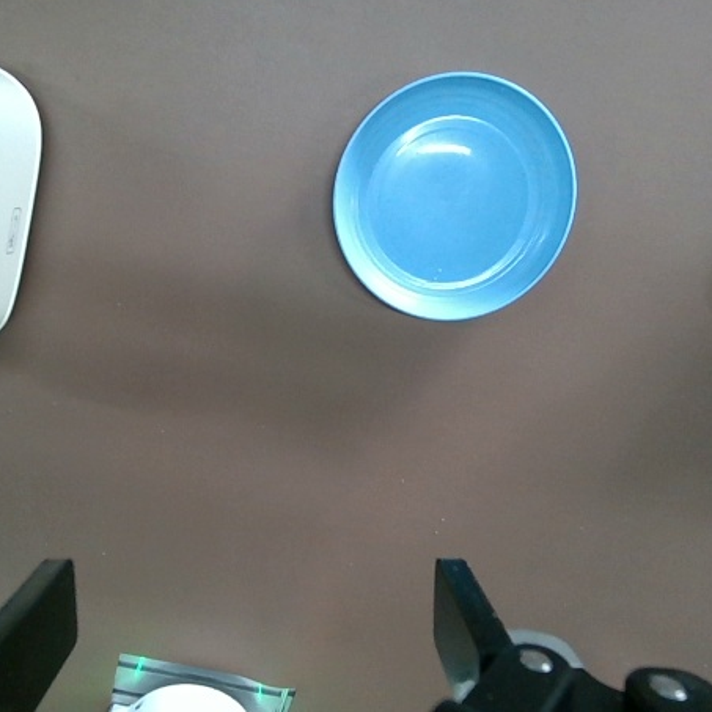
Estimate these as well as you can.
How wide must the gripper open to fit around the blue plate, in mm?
199
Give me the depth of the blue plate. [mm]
514
